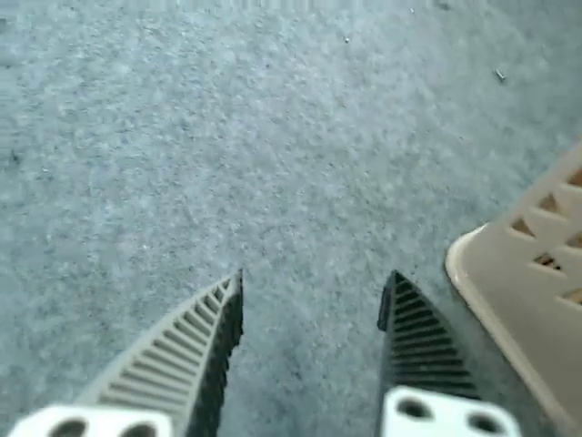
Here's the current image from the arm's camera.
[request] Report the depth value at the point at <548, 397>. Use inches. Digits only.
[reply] 6.7
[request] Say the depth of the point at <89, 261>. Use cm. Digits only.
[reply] 18.1
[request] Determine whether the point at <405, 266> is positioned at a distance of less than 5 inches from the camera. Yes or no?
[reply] no
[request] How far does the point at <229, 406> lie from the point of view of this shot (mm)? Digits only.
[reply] 159
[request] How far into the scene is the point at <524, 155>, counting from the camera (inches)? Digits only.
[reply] 9.6
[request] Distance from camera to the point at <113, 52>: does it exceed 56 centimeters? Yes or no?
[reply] no
